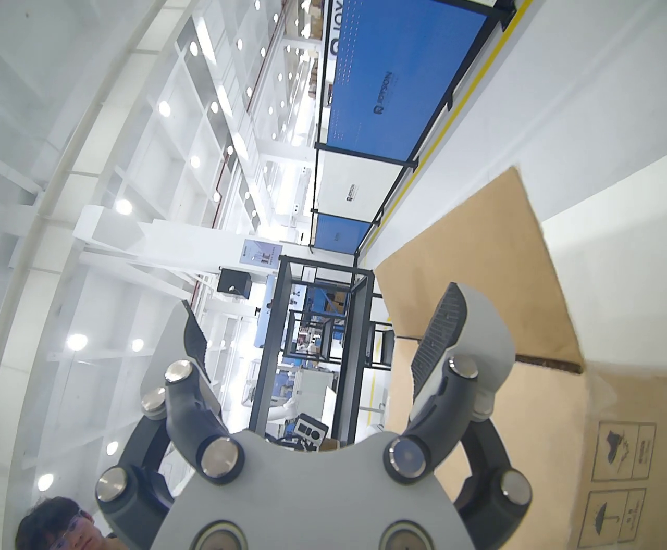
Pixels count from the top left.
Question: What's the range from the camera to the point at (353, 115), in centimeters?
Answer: 239.3 centimeters

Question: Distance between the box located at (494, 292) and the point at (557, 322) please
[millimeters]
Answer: 46 millimeters

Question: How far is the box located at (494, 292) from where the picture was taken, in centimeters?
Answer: 17.9 centimeters

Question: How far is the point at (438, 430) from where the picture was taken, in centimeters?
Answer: 6.3 centimeters

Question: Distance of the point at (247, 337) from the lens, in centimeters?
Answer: 528.6 centimeters

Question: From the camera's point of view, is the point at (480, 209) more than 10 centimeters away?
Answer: Yes

